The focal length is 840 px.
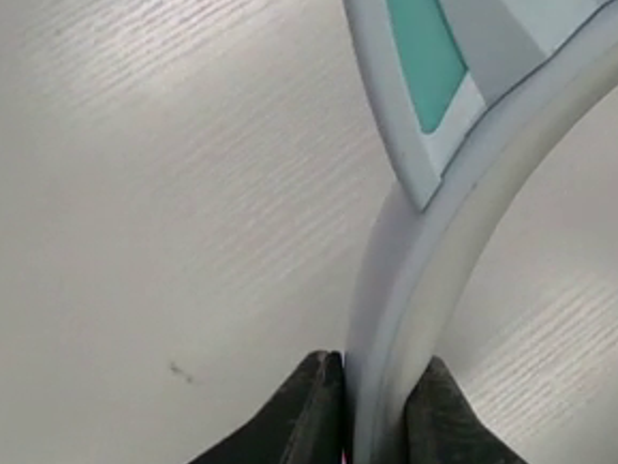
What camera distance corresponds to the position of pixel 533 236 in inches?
14.06

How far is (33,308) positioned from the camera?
0.324m

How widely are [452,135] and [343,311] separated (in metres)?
0.233

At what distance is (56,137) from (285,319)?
0.363 ft

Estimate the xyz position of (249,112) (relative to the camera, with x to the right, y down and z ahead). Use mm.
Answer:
(-23, -47, 341)

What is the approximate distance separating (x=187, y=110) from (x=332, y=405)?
23.6 cm

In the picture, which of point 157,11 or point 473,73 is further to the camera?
point 157,11

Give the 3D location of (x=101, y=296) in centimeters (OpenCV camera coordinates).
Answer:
(-7.8, 2.5, 32.9)

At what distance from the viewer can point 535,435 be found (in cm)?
35.2

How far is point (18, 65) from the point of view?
328 mm

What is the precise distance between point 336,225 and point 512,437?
119mm

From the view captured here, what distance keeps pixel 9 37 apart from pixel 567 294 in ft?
0.809

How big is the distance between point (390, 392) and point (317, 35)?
9.80 inches

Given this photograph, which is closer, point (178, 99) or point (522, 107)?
point (522, 107)

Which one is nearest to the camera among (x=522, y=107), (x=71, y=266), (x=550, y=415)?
(x=522, y=107)

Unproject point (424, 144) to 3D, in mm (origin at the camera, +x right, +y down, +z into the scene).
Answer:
(16, -12, 114)

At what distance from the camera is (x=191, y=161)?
1.104ft

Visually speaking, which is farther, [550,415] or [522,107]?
[550,415]

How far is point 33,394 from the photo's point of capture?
32.3cm

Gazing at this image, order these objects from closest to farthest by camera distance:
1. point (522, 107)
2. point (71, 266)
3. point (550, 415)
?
point (522, 107)
point (71, 266)
point (550, 415)

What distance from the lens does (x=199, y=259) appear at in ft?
1.099

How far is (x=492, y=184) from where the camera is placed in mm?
113

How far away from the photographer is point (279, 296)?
1.112 feet
